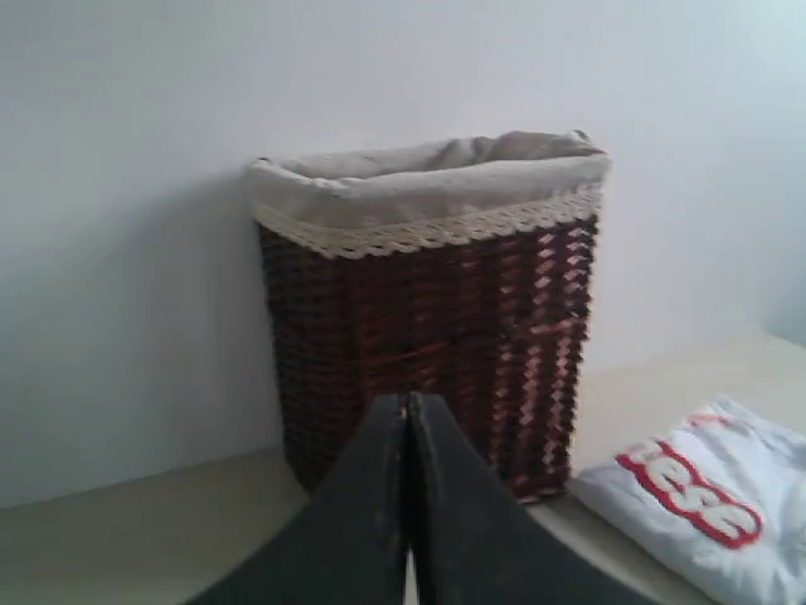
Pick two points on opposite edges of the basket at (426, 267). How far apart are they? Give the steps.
True span ≈ 33.5 cm
Edge pixels: (268, 304), (587, 319)
Span in pixels = √((587 - 268)² + (319 - 304)²) = 319 px
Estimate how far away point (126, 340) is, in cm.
68.7
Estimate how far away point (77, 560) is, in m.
0.61
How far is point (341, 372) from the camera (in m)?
0.54
